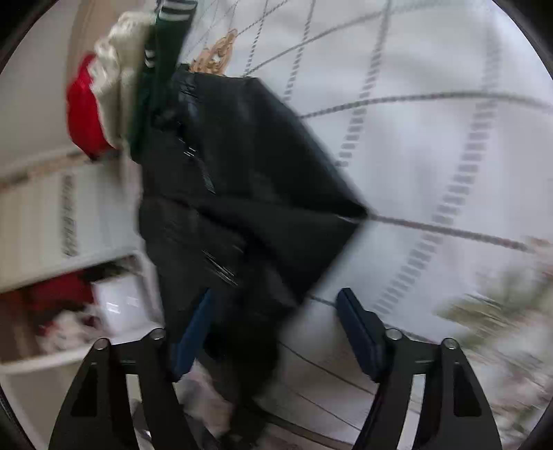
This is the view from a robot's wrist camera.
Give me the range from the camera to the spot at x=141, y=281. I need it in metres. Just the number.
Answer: 1.5
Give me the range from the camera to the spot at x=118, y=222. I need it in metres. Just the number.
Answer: 1.3
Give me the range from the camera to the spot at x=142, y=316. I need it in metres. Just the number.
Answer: 1.4
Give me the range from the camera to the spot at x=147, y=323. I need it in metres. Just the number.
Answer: 1.4
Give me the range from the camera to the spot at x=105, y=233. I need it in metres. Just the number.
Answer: 1.2
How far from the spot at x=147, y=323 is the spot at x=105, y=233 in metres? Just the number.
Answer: 0.8
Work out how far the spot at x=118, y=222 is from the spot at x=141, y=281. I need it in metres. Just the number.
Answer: 0.5
